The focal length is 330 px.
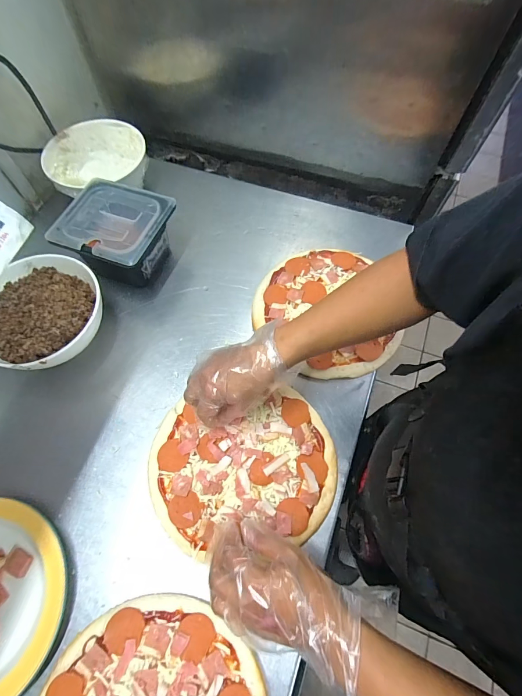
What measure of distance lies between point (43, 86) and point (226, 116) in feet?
1.26

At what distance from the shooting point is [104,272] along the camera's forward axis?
0.62 meters

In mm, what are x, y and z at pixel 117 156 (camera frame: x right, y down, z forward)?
(-283, -375, 659)

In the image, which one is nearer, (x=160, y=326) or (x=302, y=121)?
(x=160, y=326)

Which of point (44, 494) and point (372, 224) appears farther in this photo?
point (372, 224)

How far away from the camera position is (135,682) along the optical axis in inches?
13.82

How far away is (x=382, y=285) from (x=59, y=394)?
50.2cm

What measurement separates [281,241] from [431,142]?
322 millimetres

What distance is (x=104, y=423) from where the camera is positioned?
1.664 ft

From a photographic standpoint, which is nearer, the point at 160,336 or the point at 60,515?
the point at 60,515

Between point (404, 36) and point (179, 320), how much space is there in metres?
0.54

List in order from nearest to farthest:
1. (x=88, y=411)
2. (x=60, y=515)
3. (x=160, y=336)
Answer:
1. (x=60, y=515)
2. (x=88, y=411)
3. (x=160, y=336)

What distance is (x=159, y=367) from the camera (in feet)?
1.80

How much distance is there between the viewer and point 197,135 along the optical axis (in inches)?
30.41

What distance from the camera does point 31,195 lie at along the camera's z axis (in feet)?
2.29

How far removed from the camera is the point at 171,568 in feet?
1.37

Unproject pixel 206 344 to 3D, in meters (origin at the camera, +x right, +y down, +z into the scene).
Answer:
(-0.097, -0.004, 0.570)

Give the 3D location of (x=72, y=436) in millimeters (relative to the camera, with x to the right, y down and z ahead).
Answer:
(-291, 139, 492)

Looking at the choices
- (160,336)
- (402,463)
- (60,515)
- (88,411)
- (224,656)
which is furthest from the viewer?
(160,336)

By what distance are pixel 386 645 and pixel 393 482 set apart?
5.29 inches

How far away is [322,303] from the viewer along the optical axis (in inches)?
15.79

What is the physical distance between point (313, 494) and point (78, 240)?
0.54m

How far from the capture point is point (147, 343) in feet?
1.86
